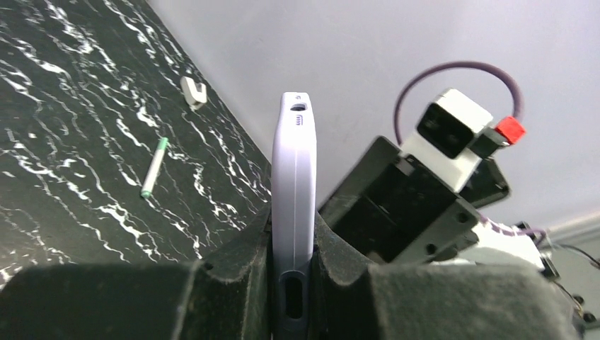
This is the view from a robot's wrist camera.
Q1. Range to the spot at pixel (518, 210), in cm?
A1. 71.4 centimeters.

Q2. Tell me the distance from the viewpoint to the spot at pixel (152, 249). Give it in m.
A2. 0.421 meters.

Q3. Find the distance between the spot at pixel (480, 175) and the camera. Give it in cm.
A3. 28.8 centimeters.

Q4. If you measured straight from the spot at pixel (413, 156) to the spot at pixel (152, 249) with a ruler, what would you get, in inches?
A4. 14.2 inches.

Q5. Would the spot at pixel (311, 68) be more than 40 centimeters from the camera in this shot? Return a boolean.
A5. True

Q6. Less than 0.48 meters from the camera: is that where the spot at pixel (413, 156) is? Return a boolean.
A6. True

